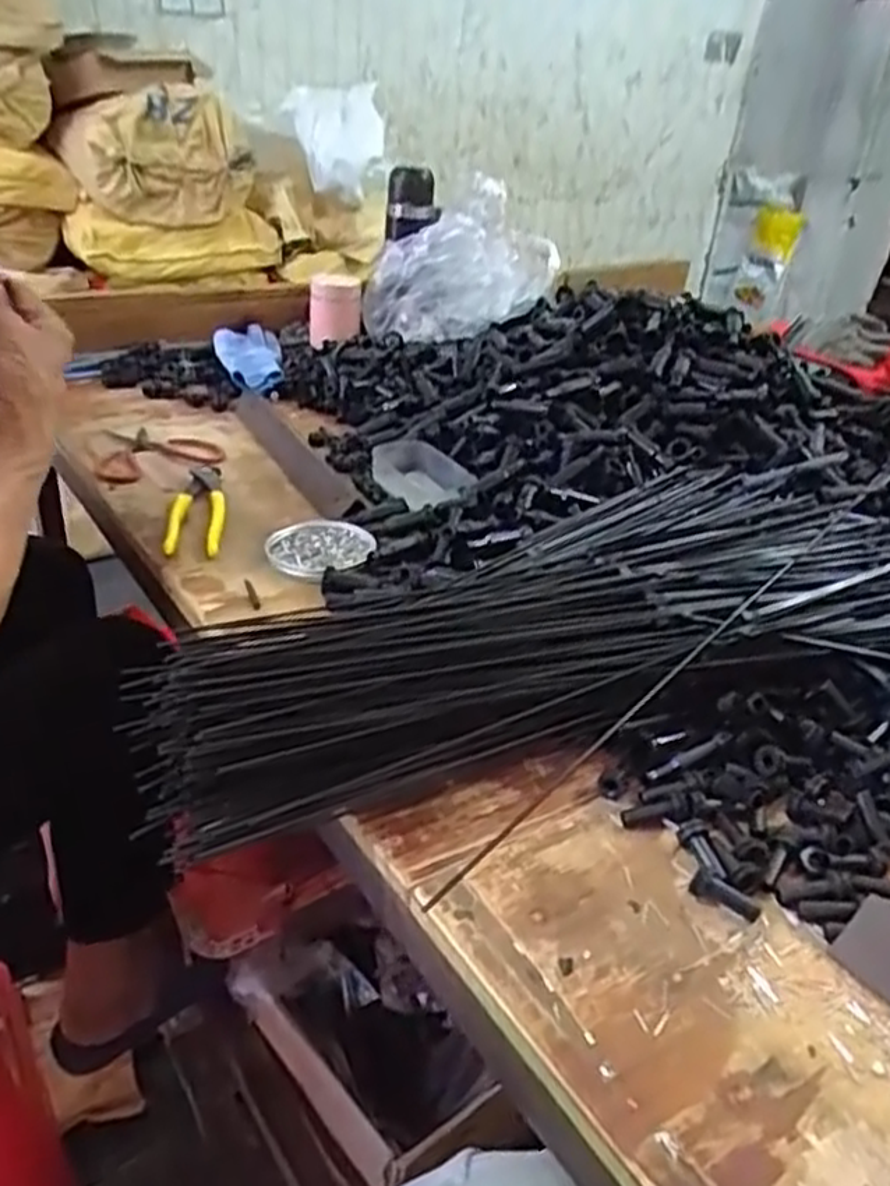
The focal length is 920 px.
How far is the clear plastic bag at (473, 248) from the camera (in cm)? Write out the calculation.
Edges: (370, 336), (513, 225)
Physical size across the view ≈ 23.5 cm
Size in the image = √((513 − 370)² + (336 − 225)²) = 181 px
Distance = focal length × physical size / size in the image = 920 × 23.5 / 181 = 119.4 cm
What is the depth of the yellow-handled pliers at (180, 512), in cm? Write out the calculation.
Edges: (213, 467), (166, 557)
Physical size across the view ≈ 9.3 cm
Size in the image = √((213 − 166)² + (557 − 467)²) = 102 px
Distance = focal length × physical size / size in the image = 920 × 9.3 / 102 = 83.9 cm
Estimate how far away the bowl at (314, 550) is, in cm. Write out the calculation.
Edges: (271, 565), (366, 530)
Physical size across the view ≈ 8.7 cm
Size in the image = √((366 − 271)² + (565 − 530)²) = 101 px
Distance = focal length × physical size / size in the image = 920 × 8.7 / 101 = 79.2 cm
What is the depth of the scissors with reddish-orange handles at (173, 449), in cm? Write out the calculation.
Edges: (95, 465), (225, 453)
Physical size across the view ≈ 13.5 cm
Size in the image = √((225 − 95)² + (465 − 453)²) = 131 px
Distance = focal length × physical size / size in the image = 920 × 13.5 / 131 = 94.8 cm
